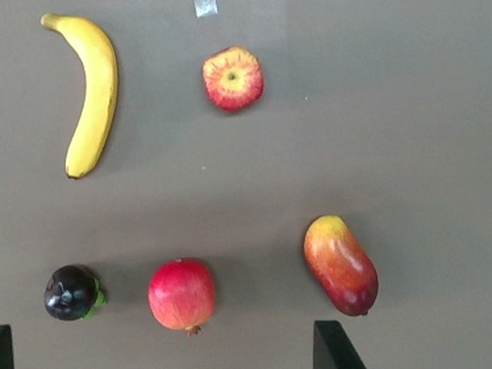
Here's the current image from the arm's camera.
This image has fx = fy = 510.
Q1. In normalised coordinates running from -1 at the left edge to +1 at the right edge, is the banana's horizontal coordinate positive or negative?
A1. Negative.

Q2. If you kept only the pixel columns with index above width / 2, would the banana still be visible?
A2. No.

